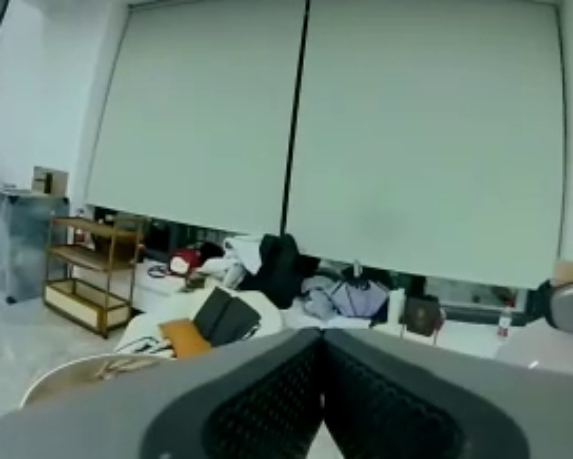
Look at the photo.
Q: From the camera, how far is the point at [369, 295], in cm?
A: ~173.2 centimetres
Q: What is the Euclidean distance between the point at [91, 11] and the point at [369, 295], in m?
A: ~3.235 metres
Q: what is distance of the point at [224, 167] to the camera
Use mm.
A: ~2148 millimetres
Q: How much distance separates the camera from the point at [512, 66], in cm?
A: ~148.4 centimetres
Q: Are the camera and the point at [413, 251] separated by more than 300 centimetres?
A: no
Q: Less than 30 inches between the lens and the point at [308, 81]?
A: no
